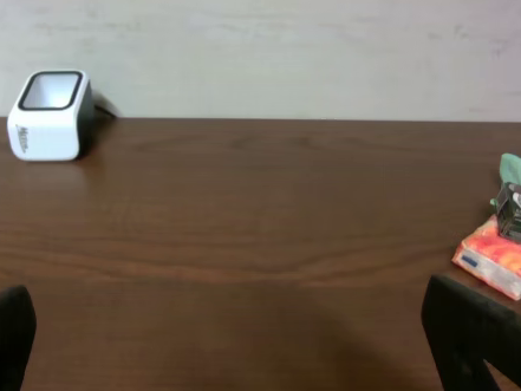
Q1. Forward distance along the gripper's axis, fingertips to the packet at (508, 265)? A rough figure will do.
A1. 17 cm

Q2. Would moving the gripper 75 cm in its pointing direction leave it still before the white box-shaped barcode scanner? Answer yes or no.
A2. No

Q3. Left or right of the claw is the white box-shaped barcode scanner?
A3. Left

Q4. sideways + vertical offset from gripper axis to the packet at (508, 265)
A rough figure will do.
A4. Right by 23 cm, down by 12 cm

